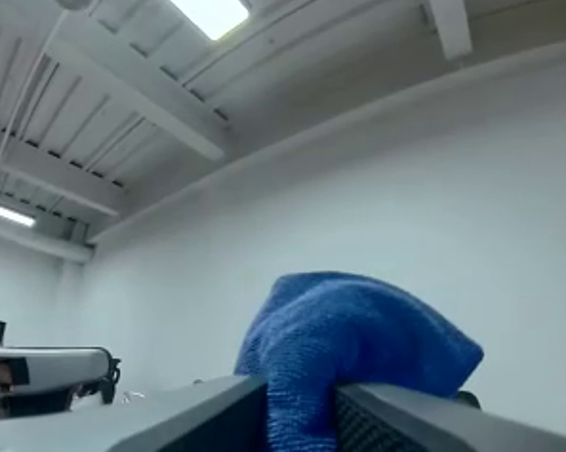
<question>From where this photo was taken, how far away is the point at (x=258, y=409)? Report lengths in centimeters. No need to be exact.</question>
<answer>9cm</answer>
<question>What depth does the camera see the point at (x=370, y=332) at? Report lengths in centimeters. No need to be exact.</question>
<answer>10cm</answer>
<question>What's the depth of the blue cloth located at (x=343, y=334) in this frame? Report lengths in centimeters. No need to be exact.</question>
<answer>10cm</answer>
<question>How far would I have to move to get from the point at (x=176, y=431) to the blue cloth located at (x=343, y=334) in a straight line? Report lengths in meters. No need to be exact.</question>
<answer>0.07m</answer>
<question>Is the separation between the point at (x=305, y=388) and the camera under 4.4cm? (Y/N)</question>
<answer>N</answer>
